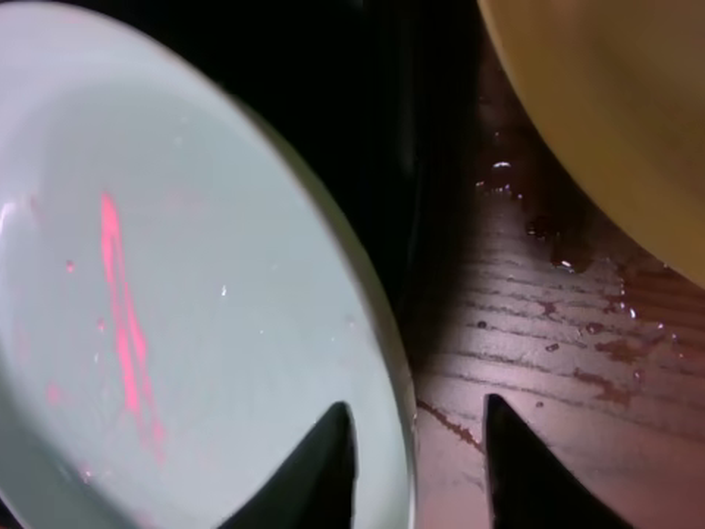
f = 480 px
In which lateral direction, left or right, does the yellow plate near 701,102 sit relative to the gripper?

Right, that's it.

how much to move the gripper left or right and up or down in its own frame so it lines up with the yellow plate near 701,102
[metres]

Go 0.059 metres to the right and 0.061 metres up.

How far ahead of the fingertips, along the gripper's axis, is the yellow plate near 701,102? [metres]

Roughly 0.028 metres.

